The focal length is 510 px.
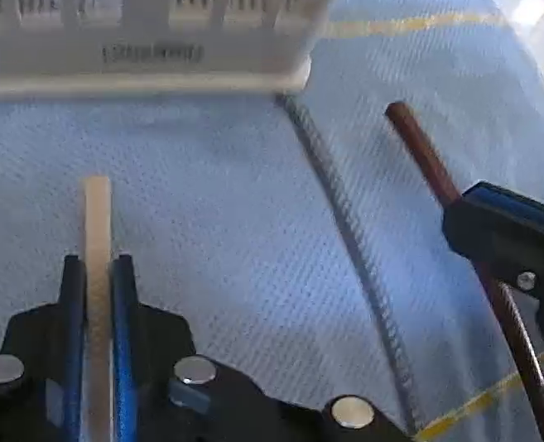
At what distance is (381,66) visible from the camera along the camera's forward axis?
214mm

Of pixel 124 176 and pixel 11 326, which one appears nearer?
pixel 11 326

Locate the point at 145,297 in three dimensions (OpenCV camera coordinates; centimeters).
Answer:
(-3.4, 2.2, 13.9)

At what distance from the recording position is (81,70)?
15.6 centimetres

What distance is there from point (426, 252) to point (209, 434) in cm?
12.5

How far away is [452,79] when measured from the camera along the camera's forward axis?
22.6 centimetres

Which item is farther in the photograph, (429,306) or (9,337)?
(429,306)

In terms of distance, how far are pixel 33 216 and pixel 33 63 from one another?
5.3 cm

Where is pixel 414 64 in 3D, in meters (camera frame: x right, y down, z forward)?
(0.069, -0.067, 0.222)

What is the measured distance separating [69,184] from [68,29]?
0.048 metres

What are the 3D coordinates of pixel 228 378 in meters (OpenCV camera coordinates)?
(-0.006, 0.026, 0.084)

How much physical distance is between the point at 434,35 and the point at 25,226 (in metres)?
0.208

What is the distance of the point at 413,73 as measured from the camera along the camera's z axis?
0.717 ft

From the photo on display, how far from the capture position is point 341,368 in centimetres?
15.2

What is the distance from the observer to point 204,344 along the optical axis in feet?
0.461

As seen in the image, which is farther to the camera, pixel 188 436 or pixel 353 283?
pixel 353 283

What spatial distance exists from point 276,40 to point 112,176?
0.073m

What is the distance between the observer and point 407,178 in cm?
19.1

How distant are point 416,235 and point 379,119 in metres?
0.049

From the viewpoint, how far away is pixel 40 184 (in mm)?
141

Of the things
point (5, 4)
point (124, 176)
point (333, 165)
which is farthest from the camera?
point (333, 165)

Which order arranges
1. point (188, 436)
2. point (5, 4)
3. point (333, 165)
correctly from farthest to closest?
point (333, 165) > point (5, 4) > point (188, 436)

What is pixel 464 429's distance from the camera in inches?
6.14
